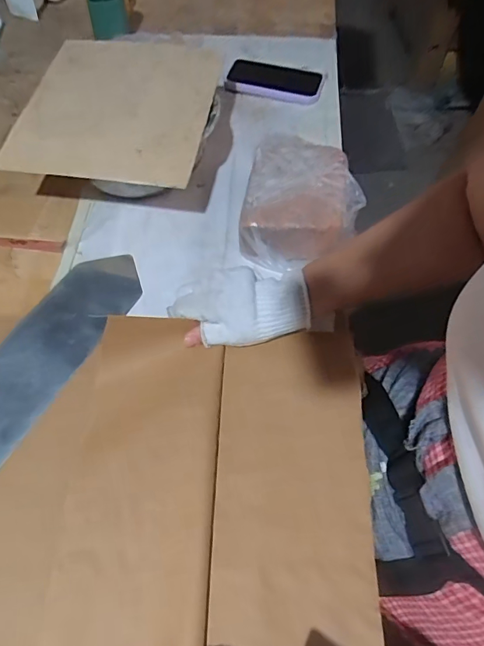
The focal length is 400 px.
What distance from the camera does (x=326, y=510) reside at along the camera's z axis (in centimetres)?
34.9

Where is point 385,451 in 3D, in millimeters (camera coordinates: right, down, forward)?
(128, 121, 373)

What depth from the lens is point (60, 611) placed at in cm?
27.8

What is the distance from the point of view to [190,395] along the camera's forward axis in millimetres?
405

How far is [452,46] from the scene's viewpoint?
1842 mm

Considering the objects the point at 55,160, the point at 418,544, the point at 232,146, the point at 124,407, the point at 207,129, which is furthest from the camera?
the point at 232,146

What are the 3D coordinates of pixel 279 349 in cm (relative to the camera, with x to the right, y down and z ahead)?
(3.7, 3.4, 44.7)

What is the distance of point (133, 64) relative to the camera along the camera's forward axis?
1.972 ft

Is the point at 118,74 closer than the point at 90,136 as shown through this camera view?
No

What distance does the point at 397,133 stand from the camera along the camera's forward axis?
1912mm

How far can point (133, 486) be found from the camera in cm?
33.5

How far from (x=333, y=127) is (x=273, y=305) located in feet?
1.287

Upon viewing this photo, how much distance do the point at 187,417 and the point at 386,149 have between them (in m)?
1.786

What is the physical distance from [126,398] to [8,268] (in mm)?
270

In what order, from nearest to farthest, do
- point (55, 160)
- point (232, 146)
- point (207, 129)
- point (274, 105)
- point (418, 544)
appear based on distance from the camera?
point (418, 544), point (55, 160), point (207, 129), point (232, 146), point (274, 105)

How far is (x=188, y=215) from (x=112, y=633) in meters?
0.491

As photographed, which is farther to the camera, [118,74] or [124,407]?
[118,74]

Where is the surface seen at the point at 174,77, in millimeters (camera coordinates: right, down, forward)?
(-98, -318, 603)

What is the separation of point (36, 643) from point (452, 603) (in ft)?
1.112

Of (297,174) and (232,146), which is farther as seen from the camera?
(232,146)

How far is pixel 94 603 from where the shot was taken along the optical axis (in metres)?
0.286

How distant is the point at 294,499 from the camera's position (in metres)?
0.350

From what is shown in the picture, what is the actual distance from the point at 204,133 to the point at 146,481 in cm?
41.4
